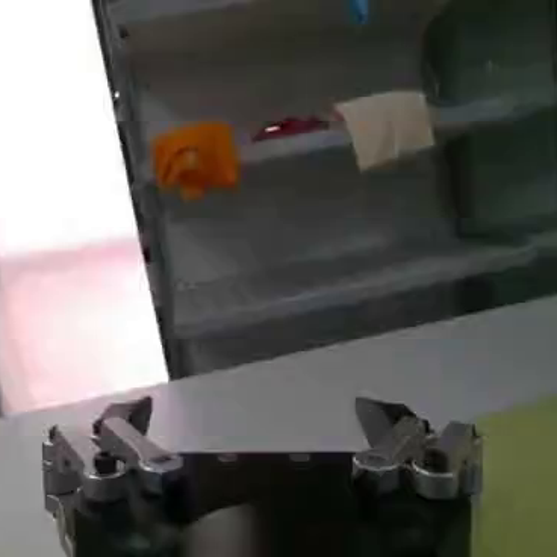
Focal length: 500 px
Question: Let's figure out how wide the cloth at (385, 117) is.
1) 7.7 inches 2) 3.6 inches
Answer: 1

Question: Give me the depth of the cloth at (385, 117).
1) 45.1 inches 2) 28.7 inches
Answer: 1

